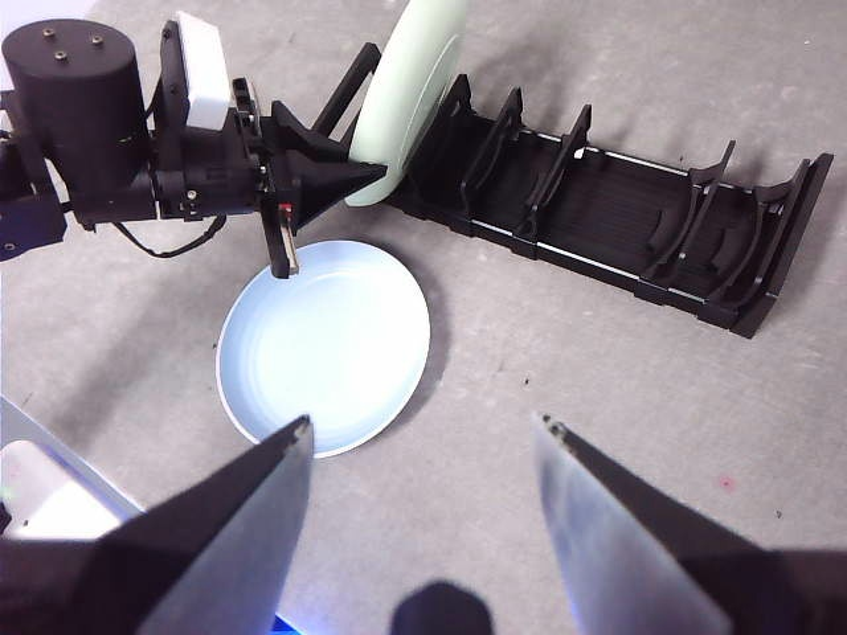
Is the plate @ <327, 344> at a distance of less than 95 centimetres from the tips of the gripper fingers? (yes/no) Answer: yes
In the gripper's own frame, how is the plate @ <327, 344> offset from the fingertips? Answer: left by 9.6 centimetres, then down by 14.9 centimetres, then forward by 38.3 centimetres
